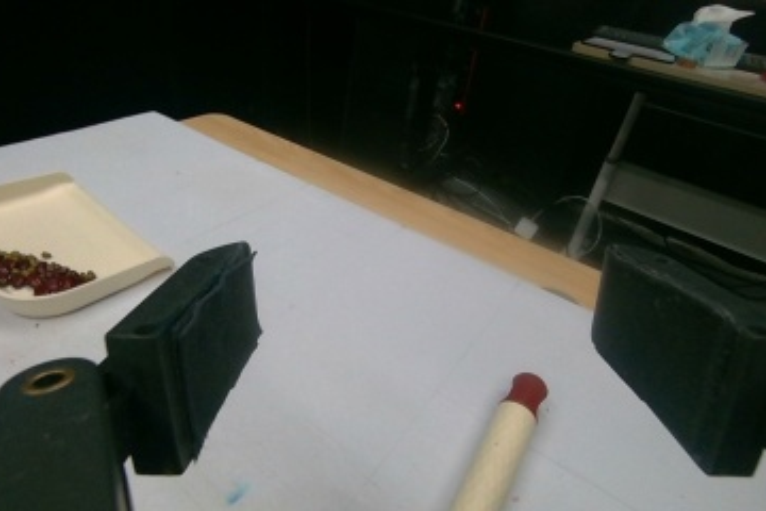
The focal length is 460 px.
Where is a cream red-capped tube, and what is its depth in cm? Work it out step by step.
Pixel: (488, 482)
Opposite edges: (484, 437), (521, 454)
Size in the image = sqrt((521 - 484)^2 + (454 - 437)^2) = 41 px
Real size: about 2.0 cm
Depth = focal length * real size / size in the image = 460 * 2.0 / 41 = 22.4 cm
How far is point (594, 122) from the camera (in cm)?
156.3
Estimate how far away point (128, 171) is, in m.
0.47
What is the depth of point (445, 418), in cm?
27.4
